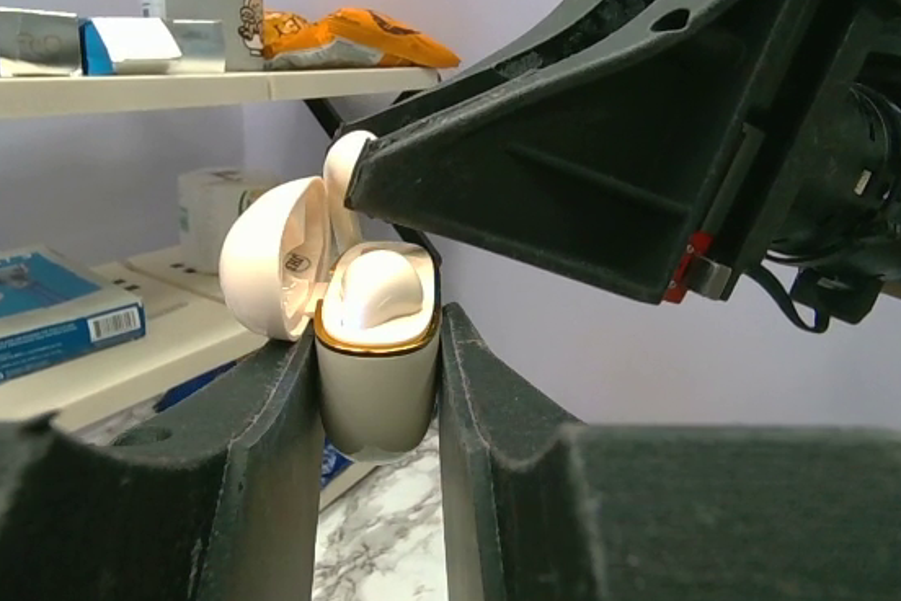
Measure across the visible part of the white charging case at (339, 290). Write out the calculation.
Actual size ≈ 5.2 cm
Opposite edges: (269, 190), (430, 420)
Size in the image = √((430 − 269)² + (420 − 190)²) = 281 px
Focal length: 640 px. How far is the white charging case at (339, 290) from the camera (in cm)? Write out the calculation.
Distance = focal length × actual size / size in the image = 640 × 5.2 / 281 = 11.8 cm
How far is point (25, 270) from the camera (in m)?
0.555
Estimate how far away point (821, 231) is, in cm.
19.3
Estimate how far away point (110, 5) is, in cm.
75.9
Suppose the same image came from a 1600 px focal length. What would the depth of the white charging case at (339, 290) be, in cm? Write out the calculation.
Distance = focal length × actual size / size in the image = 1600 × 5.2 / 281 = 29.6 cm
